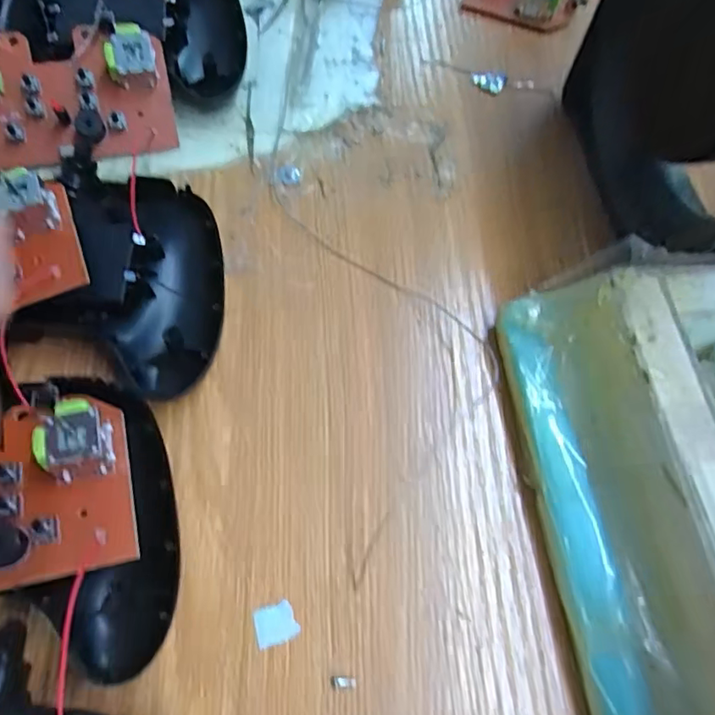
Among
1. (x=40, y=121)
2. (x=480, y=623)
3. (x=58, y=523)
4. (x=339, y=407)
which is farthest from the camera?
(x=40, y=121)

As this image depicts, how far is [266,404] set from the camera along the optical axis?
19.8 cm

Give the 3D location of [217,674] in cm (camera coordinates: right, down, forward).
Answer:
(-4.2, 9.4, 15.5)

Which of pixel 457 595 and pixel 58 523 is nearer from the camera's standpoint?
pixel 58 523

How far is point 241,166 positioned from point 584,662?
224 millimetres

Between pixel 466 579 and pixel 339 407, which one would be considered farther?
pixel 339 407

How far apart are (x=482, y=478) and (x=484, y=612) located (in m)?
0.043

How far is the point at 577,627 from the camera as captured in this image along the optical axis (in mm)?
165

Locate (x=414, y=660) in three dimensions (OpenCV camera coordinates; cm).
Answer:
(1.7, 9.1, 16.4)

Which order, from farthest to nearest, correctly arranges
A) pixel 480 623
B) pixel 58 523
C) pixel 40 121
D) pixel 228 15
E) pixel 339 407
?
1. pixel 228 15
2. pixel 40 121
3. pixel 339 407
4. pixel 480 623
5. pixel 58 523

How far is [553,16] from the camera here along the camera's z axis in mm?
307

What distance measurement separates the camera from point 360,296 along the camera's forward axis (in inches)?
8.74

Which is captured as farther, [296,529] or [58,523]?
[296,529]

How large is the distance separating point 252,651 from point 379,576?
4.5cm

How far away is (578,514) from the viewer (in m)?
0.175

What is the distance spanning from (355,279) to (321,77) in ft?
0.376

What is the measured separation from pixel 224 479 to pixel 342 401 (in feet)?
0.166

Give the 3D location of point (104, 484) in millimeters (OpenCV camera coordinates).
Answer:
(-77, 38, 158)

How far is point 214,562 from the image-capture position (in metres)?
0.169

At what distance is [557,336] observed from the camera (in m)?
0.199

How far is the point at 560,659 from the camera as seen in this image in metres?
0.170

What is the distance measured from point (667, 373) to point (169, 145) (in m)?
0.216

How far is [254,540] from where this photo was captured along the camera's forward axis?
0.573 ft
